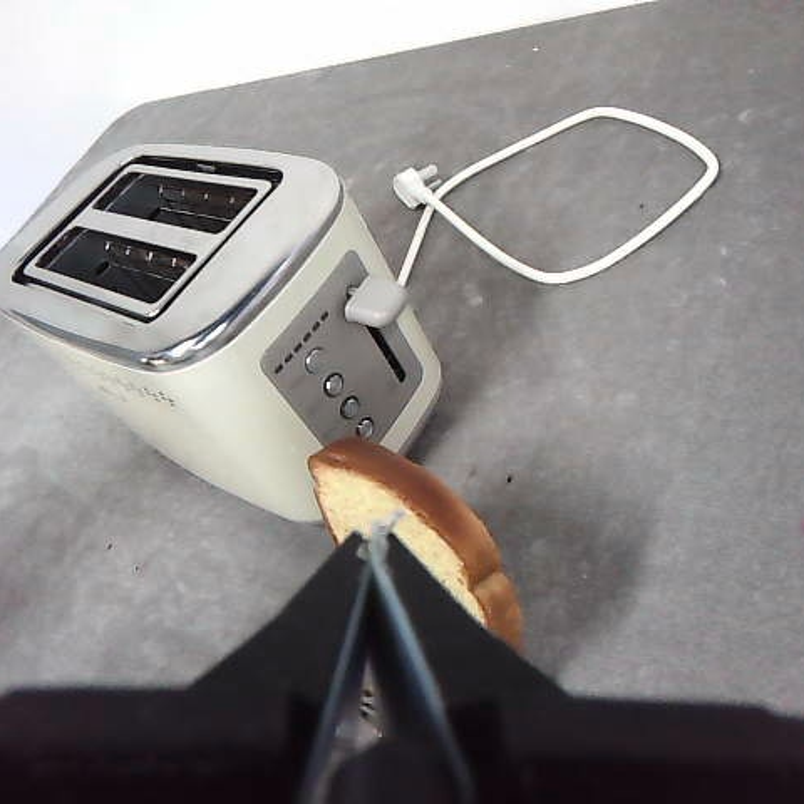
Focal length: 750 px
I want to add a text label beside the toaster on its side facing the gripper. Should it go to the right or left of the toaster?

right

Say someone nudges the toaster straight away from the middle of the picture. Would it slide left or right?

left

